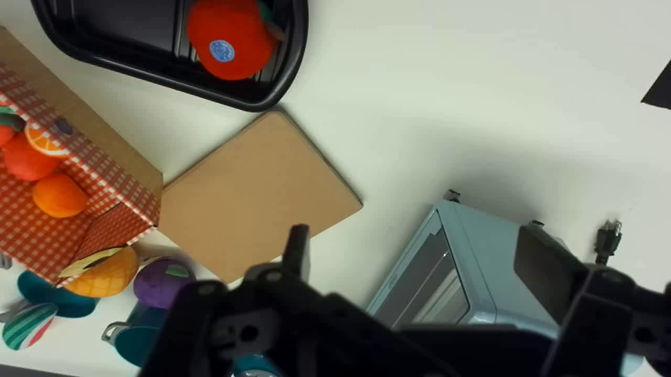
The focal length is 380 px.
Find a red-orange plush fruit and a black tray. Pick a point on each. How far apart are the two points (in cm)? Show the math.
Red-orange plush fruit: at (59, 197), depth ~ 46.4 cm
Black tray: at (119, 34), depth ~ 40.4 cm
Gap in the image plane ~ 20.2 cm
Depth gap = 46.4 - 40.4 = 6.0 cm
Distance = sqrt(gap in the image plane**2 + depth gap**2) = sqrt(20.2**2 + 6.0**2) = 21.1 cm
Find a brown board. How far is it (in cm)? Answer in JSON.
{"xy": [264, 186], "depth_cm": 48.4}
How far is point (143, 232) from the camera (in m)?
0.420
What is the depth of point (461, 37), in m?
0.393
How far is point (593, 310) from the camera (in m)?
0.093
